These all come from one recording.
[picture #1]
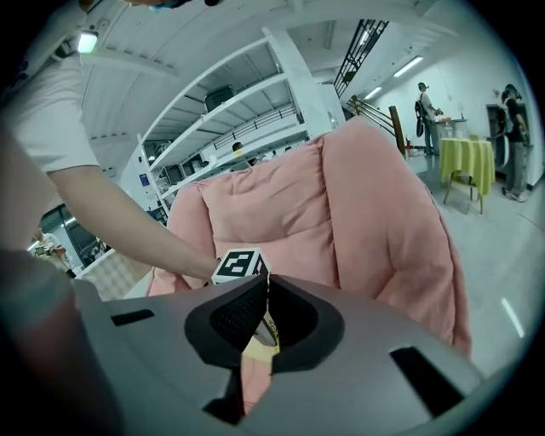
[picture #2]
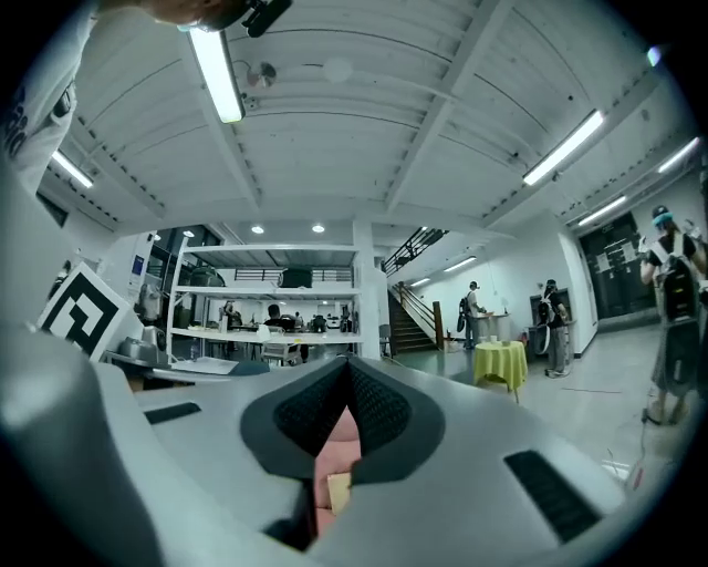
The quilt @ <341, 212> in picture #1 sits 23 centimetres from the camera.
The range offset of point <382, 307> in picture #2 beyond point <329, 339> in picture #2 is 266 centimetres.
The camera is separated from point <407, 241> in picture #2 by 603 centimetres.
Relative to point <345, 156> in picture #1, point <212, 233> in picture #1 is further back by 17 centimetres.
